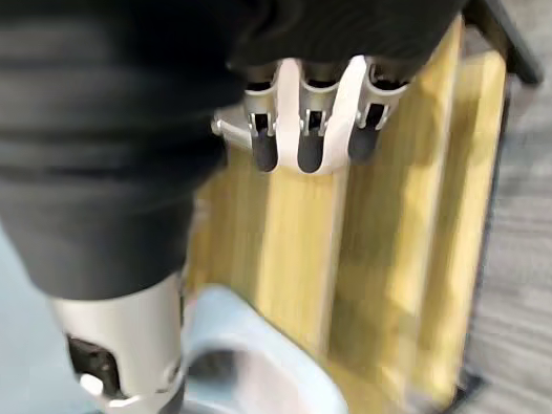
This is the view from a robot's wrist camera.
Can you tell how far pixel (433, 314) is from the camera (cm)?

Approx. 56.6 cm.

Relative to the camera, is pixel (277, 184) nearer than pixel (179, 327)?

No.

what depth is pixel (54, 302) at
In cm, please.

Approx. 5.6 cm.

